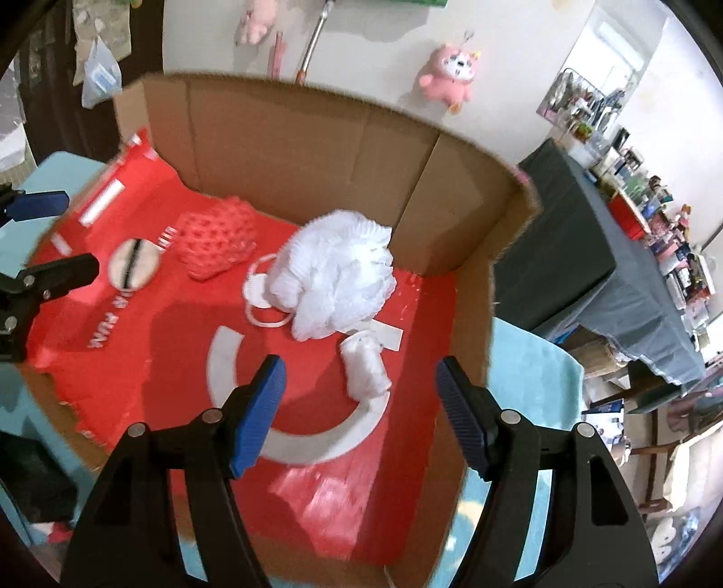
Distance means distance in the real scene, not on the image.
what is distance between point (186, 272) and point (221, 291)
4.0cm

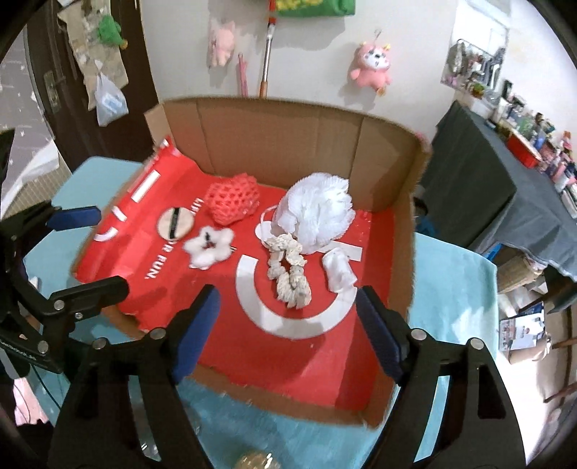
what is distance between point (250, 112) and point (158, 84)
154.1cm

